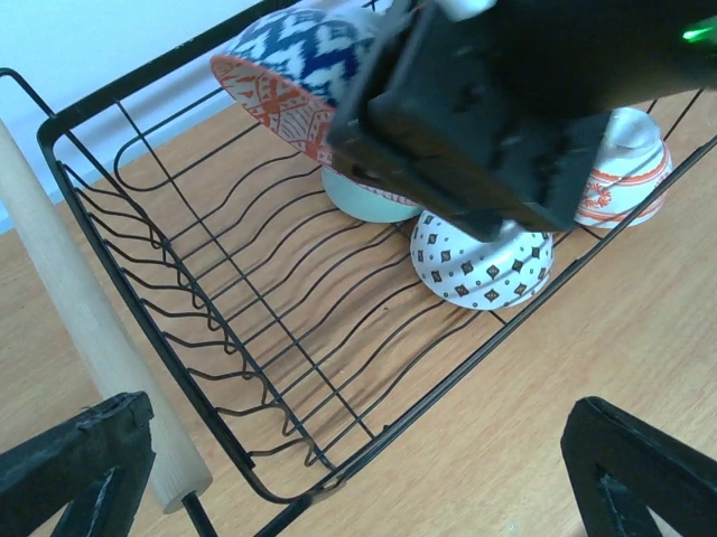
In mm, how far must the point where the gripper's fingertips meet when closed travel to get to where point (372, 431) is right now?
259

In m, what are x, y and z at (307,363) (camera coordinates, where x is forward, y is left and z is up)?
(0.363, 0.039, -0.081)

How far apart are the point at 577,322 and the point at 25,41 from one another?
1.740 ft

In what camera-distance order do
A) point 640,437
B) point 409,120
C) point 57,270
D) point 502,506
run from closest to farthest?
point 640,437 < point 409,120 < point 57,270 < point 502,506

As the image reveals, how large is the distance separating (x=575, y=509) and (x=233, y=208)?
38.3cm

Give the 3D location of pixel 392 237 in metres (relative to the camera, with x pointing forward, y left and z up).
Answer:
(0.412, -0.035, 0.026)

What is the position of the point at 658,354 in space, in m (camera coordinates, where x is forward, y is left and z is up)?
(0.346, -0.241, -0.071)

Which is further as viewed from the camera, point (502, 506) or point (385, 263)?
point (385, 263)

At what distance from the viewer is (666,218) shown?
402 mm

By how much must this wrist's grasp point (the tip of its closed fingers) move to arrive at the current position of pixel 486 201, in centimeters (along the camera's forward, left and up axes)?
(2.1, -3.4, 5.1)

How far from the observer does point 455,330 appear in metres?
0.362

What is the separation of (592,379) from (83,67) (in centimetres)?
53.5

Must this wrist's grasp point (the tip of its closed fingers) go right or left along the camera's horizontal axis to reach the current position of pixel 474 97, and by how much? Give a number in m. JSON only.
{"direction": "right", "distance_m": 0.027}

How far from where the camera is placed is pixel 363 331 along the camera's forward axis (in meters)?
0.373

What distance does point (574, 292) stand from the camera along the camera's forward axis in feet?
1.231

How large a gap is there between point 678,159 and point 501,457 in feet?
1.135

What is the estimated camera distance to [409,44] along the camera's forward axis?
0.097 m

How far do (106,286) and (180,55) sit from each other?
0.732 feet

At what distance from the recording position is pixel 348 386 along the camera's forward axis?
35.2 centimetres

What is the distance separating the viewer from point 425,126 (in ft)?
0.313

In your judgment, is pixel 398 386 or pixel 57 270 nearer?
pixel 57 270

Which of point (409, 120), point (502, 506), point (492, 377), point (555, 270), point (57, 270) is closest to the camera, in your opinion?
point (409, 120)

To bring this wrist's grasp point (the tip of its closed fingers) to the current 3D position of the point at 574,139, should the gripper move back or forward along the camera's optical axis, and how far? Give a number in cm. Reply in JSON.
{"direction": "forward", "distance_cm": 2.0}

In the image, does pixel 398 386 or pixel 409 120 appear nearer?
pixel 409 120

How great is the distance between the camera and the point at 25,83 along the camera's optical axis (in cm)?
28.7

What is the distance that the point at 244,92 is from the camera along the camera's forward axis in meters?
0.180
